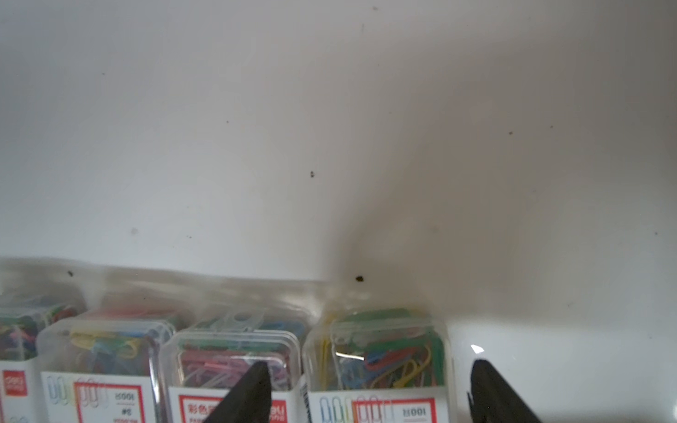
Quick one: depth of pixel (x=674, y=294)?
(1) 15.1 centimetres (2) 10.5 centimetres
2
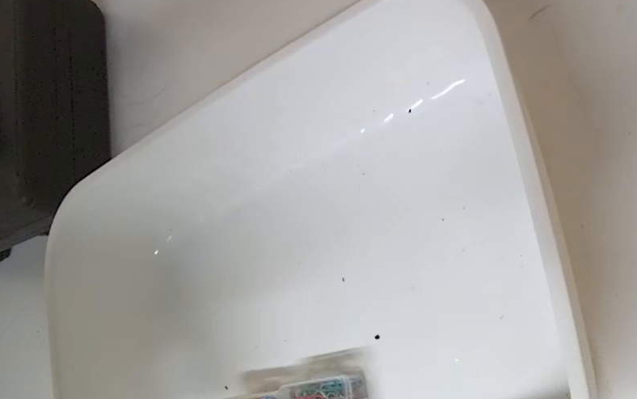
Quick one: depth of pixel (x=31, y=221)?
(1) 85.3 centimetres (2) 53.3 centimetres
2
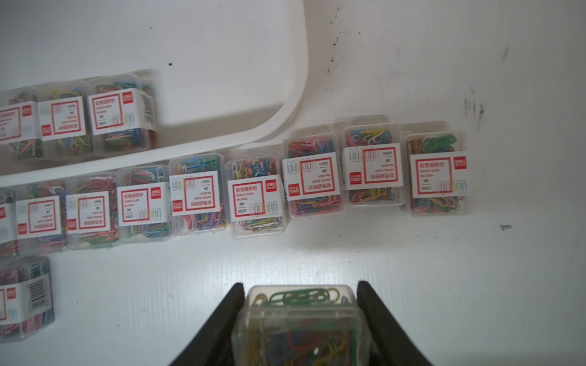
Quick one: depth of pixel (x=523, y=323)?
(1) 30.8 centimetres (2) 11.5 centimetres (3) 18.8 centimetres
3
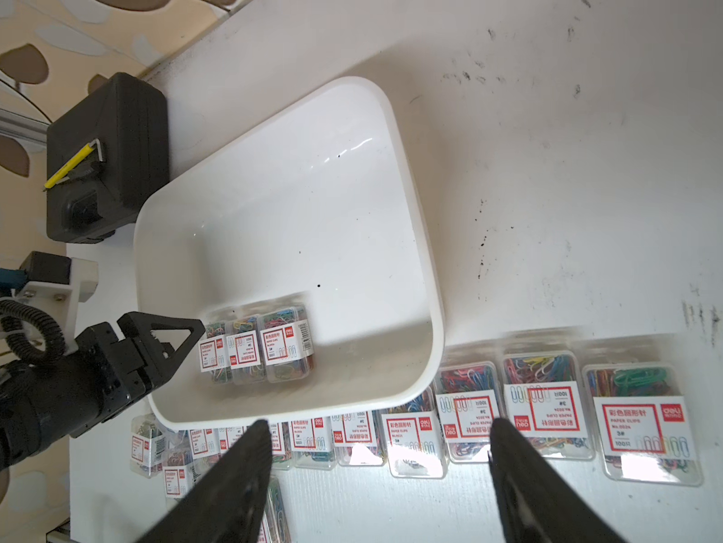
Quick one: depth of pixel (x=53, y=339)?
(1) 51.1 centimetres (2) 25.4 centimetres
2
